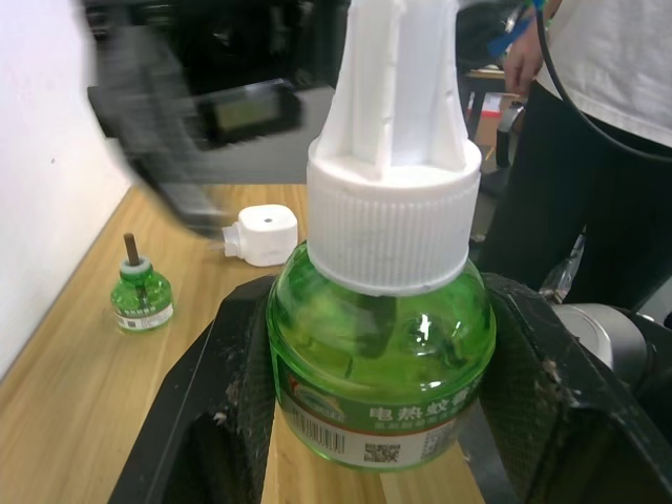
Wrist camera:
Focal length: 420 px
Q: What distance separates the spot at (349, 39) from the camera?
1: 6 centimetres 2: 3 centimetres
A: 1
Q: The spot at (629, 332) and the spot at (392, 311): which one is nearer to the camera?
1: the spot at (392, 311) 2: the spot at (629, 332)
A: 1
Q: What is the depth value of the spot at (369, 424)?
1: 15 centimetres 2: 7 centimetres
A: 2
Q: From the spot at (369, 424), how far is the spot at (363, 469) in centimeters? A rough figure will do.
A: 2 centimetres
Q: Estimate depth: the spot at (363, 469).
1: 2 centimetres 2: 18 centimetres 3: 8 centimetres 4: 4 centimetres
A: 3
